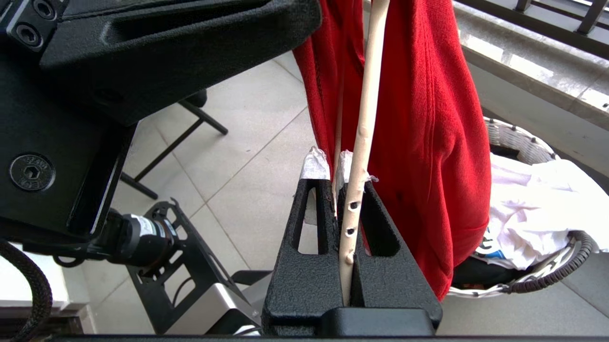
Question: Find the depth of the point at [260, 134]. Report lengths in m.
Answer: approximately 1.261 m

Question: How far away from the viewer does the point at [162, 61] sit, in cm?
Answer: approximately 8.4 cm

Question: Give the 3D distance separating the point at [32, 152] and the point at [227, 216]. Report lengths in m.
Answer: approximately 1.117 m

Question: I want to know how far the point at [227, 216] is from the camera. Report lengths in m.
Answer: approximately 1.166 m

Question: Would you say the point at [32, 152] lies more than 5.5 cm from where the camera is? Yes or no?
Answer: yes

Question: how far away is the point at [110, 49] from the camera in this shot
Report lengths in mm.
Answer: approximately 80 mm

